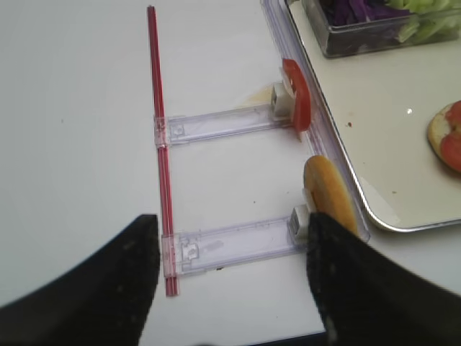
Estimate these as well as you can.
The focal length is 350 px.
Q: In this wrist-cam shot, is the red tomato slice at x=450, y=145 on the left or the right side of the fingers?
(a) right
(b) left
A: a
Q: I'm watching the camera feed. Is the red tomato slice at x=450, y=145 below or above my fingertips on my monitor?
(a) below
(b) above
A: b
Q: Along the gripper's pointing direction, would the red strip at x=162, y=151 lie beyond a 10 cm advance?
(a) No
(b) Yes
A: b
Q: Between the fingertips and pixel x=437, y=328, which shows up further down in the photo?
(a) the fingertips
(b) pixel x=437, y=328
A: b
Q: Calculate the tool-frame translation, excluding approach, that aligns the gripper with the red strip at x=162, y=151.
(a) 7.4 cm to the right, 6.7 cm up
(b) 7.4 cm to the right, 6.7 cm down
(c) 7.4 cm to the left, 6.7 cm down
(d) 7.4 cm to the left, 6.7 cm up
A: c
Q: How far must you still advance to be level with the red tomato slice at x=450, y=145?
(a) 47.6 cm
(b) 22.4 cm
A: b
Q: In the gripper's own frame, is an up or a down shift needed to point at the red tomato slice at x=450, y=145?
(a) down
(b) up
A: a
